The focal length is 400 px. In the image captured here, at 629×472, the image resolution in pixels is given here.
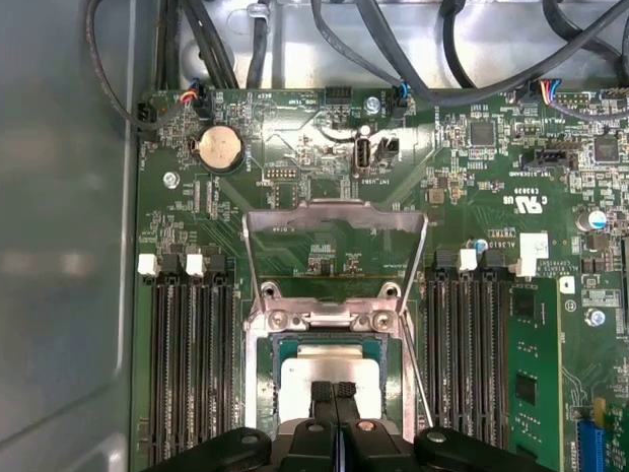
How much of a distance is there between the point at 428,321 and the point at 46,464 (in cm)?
15.3

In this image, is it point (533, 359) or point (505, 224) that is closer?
point (533, 359)

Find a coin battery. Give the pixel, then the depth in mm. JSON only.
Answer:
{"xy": [219, 147], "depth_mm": 184}

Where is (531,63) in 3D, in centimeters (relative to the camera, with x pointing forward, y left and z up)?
(20.6, -11.1, 8.8)

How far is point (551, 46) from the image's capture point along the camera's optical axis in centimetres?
20.7

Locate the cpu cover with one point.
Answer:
[334, 210]

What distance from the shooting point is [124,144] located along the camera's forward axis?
18.2 centimetres

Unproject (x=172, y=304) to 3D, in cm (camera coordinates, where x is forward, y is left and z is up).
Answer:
(18.1, 6.4, -3.1)

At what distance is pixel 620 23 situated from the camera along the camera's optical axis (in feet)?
0.630

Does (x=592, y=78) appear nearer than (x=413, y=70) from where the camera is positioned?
No

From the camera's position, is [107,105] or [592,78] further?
[592,78]

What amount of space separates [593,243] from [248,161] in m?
0.162

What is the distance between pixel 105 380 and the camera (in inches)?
6.42

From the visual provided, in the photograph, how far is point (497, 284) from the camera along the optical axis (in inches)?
7.01

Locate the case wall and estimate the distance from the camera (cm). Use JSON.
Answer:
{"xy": [60, 250], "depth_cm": 13.6}

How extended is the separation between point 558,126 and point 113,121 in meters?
0.203

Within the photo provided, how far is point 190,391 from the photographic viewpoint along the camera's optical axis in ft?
0.587

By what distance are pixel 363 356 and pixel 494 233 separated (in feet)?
0.270

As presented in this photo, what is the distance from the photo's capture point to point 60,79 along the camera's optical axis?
13.6 cm

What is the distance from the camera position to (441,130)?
0.624ft
